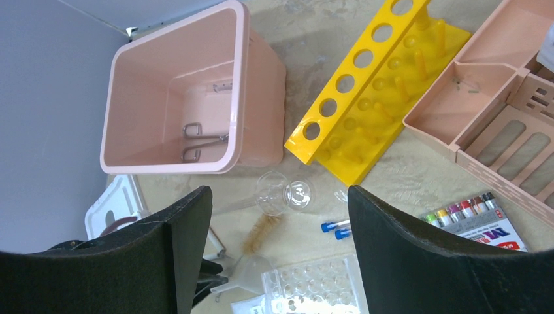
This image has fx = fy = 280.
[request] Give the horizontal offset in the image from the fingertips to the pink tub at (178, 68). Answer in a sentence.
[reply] The lateral offset of the pink tub from the gripper fingertips is 18.8 cm to the left.
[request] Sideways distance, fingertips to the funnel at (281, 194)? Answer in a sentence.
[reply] To be in line with the funnel at (281, 194), the fingertips should slide 0.1 cm to the right.
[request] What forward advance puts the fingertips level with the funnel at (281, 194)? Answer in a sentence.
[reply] The forward offset of the funnel at (281, 194) from the gripper's fingertips along the gripper's axis is 15.4 cm.
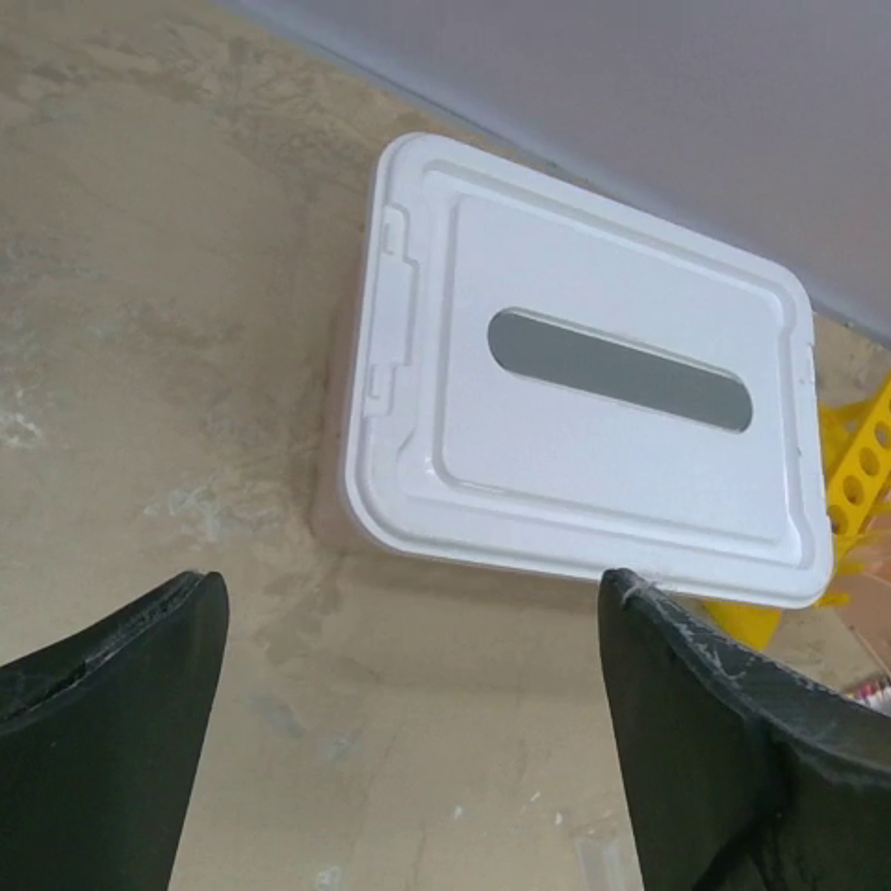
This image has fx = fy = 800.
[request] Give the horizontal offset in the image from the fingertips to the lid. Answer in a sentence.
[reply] The lateral offset of the lid from the gripper fingertips is 7.4 cm to the right.
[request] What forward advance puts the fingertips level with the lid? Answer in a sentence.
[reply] The forward offset of the lid from the gripper's fingertips along the gripper's axis is 19.8 cm.
